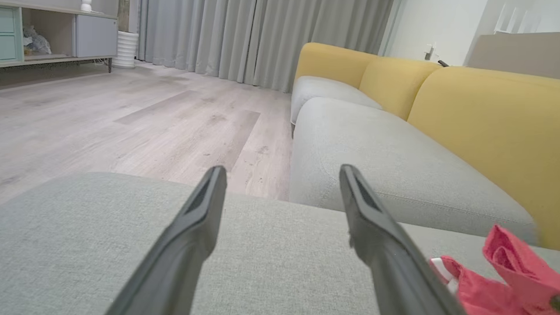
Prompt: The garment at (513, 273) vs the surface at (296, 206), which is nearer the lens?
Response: garment at (513, 273)

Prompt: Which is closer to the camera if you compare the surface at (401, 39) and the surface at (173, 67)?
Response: surface at (401, 39)

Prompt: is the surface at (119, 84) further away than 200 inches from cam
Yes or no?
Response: No.

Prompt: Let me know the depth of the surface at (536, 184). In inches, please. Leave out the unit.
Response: 28.6

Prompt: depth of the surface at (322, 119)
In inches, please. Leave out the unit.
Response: 43.2

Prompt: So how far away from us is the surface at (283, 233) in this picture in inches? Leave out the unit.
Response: 13.4

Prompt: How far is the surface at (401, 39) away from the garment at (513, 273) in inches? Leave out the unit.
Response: 116.5

